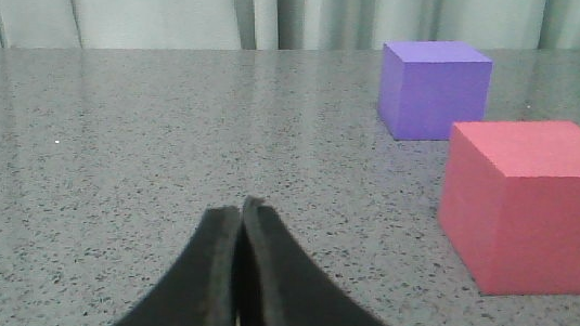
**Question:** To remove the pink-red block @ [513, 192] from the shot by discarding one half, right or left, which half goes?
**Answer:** right

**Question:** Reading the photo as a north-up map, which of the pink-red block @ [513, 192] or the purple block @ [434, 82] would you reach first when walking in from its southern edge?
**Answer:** the pink-red block

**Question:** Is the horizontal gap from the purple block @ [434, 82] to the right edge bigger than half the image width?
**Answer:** no

